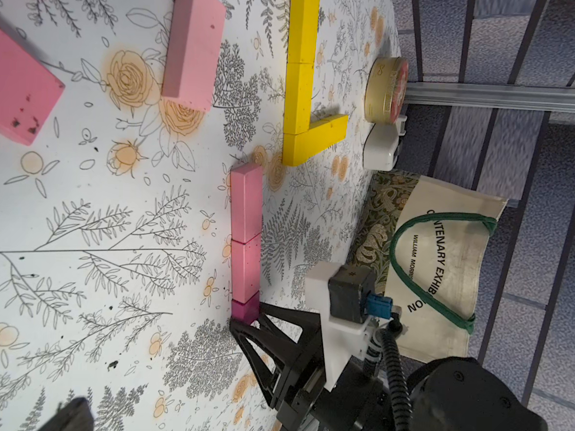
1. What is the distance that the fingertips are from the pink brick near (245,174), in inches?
7.5 in
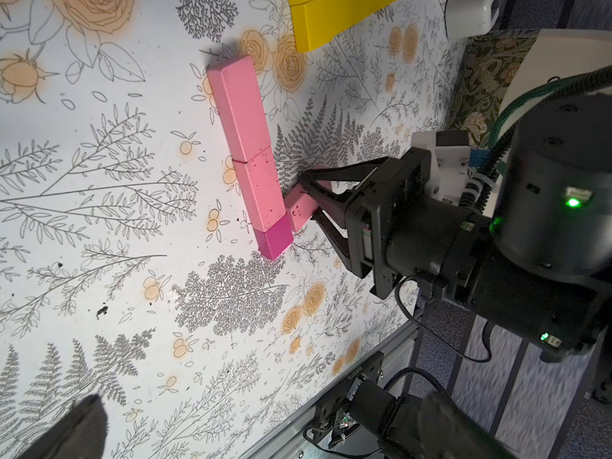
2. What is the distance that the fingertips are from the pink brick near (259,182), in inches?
6.6 in
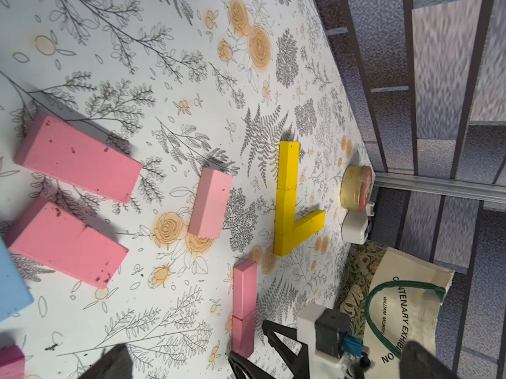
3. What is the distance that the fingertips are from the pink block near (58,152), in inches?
5.7 in
